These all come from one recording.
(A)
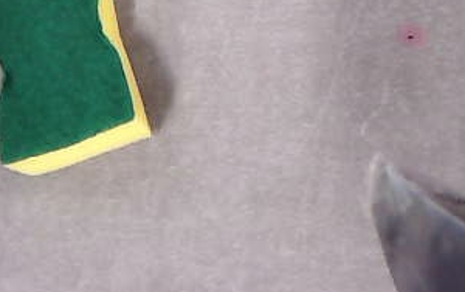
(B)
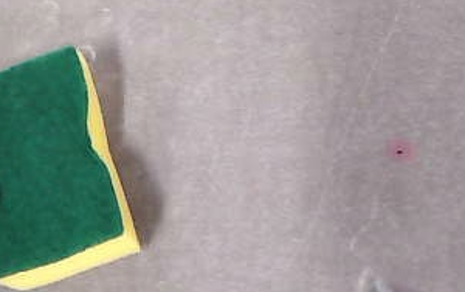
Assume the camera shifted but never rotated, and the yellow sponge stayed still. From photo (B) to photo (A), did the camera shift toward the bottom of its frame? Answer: Yes.
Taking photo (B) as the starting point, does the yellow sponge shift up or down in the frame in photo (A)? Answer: Up.
